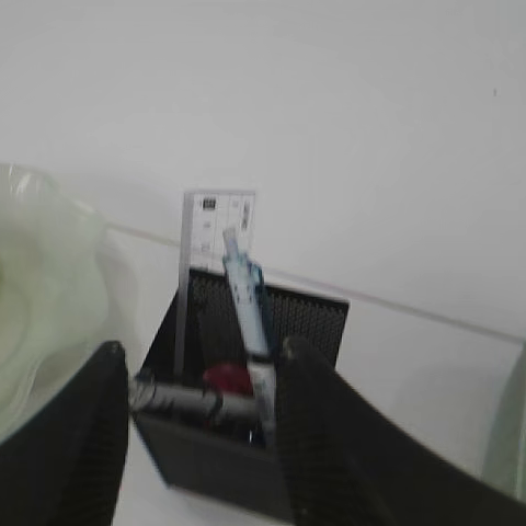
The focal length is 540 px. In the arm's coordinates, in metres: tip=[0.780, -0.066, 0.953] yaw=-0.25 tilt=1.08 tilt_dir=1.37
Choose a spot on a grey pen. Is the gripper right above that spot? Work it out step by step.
Grey pen: at (193, 402)
Going straight down, the gripper lands at: (225, 521)
Error right in the image ≈ -0.008 m
Error up in the image ≈ 0.024 m
Image right, in the arm's axes = (cos(yaw), sin(yaw)) = (cos(-0.25), sin(-0.25)) = (0.969, -0.247)
Image up, in the arm's axes = (-sin(yaw), cos(yaw)) = (0.247, 0.969)
Move = error right × image right + error up × image up = -0.008 × (0.969, -0.247) + 0.024 × (0.247, 0.969) = (-0.002, 0.025) m
Target = tip + move = (0.780, -0.066) + (-0.002, 0.025) = (0.778, -0.041) m
Distance to move = √((-0.002)² + 0.025²) = 0.025 m
Lined up (within 0.02 m)? 0.025 ≥ 0.02, so no
